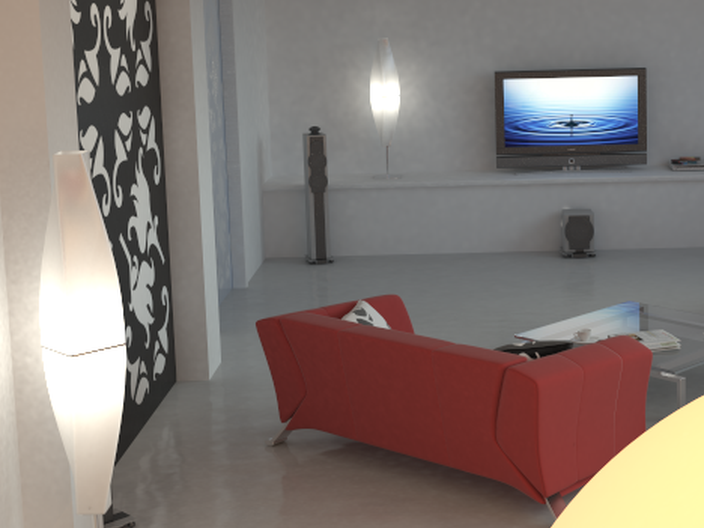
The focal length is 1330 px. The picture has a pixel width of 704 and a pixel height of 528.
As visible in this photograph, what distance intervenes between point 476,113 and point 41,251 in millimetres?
7314

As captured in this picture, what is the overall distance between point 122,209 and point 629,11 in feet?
20.7

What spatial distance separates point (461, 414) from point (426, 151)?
6.45 metres

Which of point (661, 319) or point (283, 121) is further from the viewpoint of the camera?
point (283, 121)

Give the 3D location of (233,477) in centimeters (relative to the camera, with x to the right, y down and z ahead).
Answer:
(-57, 103, 666)

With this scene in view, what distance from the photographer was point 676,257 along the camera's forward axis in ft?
36.7

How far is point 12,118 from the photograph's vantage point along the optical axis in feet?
17.1

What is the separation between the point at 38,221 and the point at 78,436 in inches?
33.5

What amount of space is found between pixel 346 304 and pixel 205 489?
1.21 metres

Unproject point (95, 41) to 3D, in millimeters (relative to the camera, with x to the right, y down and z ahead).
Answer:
(-1254, -1094, 6590)

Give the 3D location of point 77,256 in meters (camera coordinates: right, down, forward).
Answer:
(-0.99, -0.03, 4.95)

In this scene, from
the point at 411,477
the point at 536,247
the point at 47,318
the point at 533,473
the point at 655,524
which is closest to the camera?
the point at 655,524

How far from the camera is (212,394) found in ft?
26.3

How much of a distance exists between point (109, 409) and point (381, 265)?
6.41 m

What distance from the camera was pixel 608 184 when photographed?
11536mm

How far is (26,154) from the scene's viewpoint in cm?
522

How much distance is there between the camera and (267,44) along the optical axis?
1213 centimetres

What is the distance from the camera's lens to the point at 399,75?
12090 millimetres

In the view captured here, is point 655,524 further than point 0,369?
No

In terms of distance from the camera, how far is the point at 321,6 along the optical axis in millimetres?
12023

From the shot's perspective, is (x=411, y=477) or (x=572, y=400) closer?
(x=572, y=400)

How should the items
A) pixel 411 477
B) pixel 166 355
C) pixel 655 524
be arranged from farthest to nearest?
pixel 166 355 > pixel 411 477 > pixel 655 524

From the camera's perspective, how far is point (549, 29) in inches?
468
